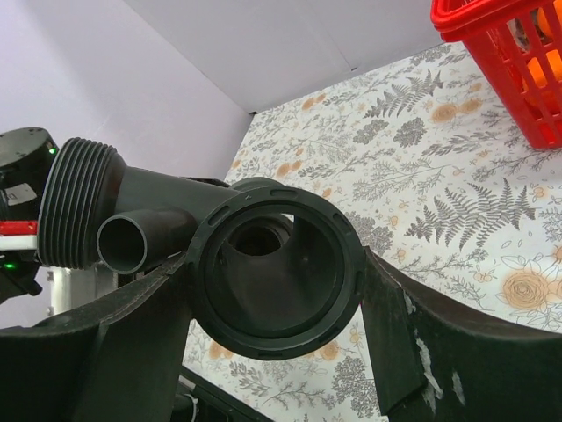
The surface at column 152, row 163 vs the surface at column 111, row 301: how much deeper into the scene is the first? (in cm) Leave out the unit.
80.5
Work out how far the surface at column 216, row 248 is from the camera's viewpoint. (in cm) Leave out the unit.
13.1
Along the viewing direction, how far away is the surface at column 222, row 38? (in cm) Leave out the unit.
86.0
From where the camera is, is the surface at column 276, row 364 the more distant one compared to the surface at column 392, row 370? Write 1 for yes and 0 for no.
1
How far does the camera sit from the surface at column 385, row 13? (in cm) Leave out the unit.
66.2
